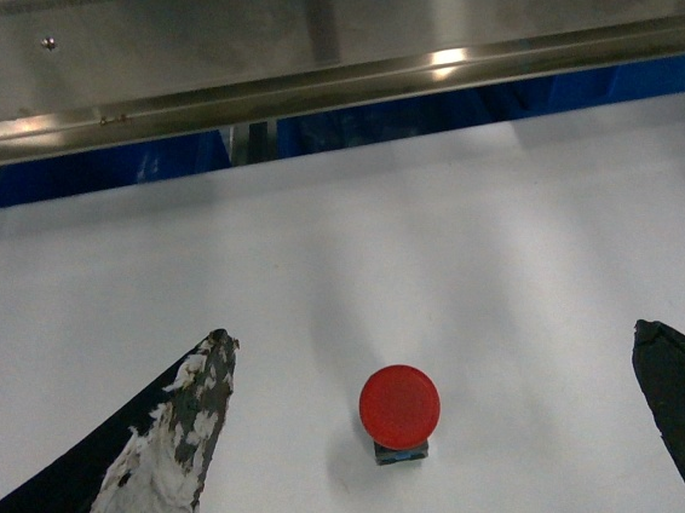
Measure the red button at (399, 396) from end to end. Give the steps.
Real span ~ 3.7 cm
Endpoints: (399, 365), (399, 449)
Span in pixels = 449 - 365 = 84 px
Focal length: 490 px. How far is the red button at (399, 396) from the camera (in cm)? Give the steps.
Depth = focal length * real span / span in pixels = 490 * 3.7 / 84 = 21.6 cm
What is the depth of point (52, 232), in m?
0.387
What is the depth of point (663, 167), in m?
0.398
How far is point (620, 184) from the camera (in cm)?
39.0
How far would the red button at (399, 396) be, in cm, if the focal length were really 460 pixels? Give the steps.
Depth = focal length * real span / span in pixels = 460 * 3.7 / 84 = 20.3 cm
